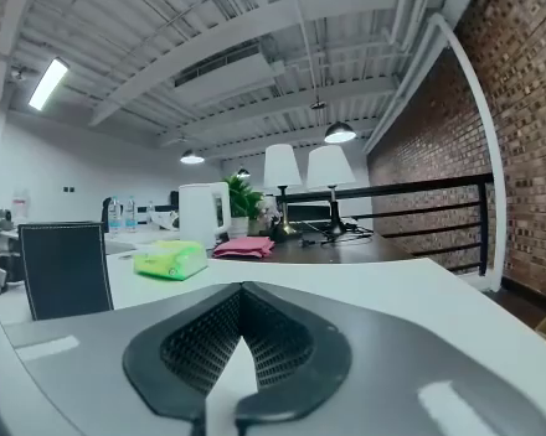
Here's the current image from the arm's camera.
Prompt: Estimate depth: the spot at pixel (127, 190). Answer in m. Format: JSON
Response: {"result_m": 3.307}

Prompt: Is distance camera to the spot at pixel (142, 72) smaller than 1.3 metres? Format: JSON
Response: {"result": false}

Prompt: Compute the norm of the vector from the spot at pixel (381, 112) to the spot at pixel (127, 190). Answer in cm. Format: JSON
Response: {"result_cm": 631.7}

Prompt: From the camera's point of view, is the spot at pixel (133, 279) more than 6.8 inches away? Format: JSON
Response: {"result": true}

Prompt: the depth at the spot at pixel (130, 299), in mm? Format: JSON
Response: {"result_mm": 228}

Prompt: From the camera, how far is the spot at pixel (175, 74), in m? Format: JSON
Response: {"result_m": 2.150}

